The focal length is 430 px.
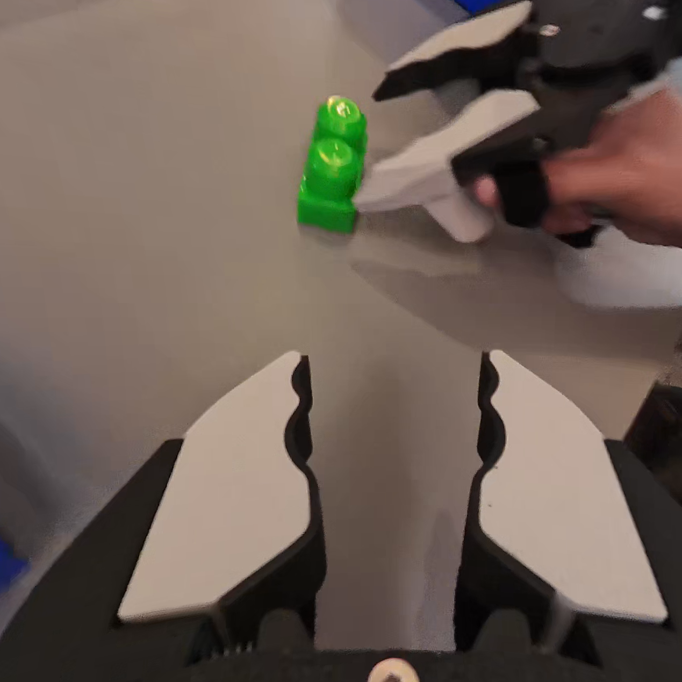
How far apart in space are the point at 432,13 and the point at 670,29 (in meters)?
0.275

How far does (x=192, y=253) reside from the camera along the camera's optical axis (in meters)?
0.241

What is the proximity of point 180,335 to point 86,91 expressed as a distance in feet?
0.537

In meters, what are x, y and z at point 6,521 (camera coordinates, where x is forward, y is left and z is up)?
(0.173, 0.122, -0.069)

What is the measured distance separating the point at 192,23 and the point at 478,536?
37.0 centimetres

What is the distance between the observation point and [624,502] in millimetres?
67

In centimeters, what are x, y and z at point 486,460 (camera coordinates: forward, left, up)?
(10.0, -3.6, -3.0)

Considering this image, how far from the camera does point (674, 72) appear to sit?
0.414m

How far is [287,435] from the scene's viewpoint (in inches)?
3.66

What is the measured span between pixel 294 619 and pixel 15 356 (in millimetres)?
198

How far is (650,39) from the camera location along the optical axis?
157 mm

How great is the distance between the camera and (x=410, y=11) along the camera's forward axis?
37.8 centimetres

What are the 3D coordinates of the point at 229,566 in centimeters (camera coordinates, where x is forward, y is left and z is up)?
(6.5, 1.7, -3.5)

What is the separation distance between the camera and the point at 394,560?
0.178 m

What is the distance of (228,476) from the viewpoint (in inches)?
3.27

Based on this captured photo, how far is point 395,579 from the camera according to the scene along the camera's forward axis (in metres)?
0.174

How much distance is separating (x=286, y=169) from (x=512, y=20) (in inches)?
5.50
